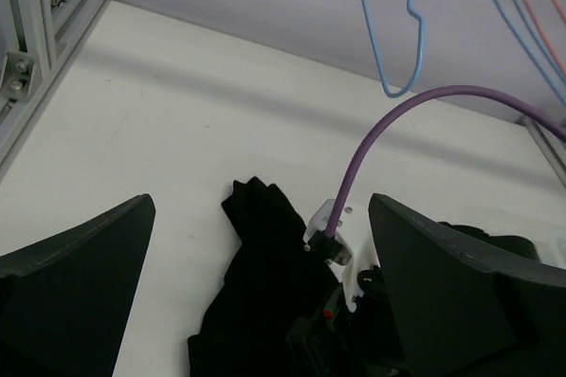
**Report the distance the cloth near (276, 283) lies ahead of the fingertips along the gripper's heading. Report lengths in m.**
about 0.074 metres

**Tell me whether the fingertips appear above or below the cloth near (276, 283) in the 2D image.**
above

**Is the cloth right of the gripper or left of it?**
right

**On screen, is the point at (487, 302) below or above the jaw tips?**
below

